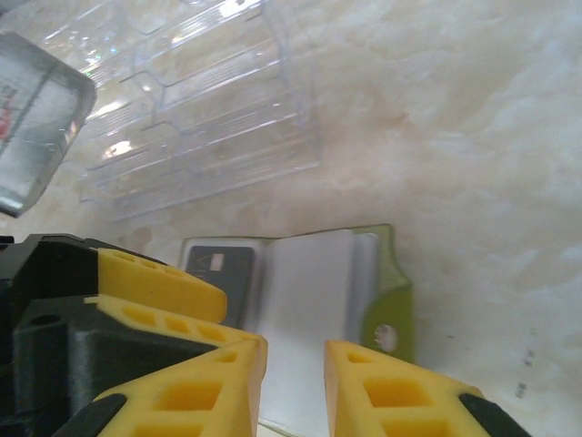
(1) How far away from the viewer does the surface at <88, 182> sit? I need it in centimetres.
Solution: Around 34.7 cm.
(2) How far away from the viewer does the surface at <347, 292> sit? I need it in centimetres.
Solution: 17.1 cm from the camera.
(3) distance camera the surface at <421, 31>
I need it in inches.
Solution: It's roughly 9.1 in from the lens.
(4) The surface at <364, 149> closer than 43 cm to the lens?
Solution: yes
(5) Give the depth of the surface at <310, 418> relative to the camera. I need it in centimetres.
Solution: Close to 18.1 cm.
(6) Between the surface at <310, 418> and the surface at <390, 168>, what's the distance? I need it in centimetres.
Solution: Roughly 14.3 cm in a straight line.
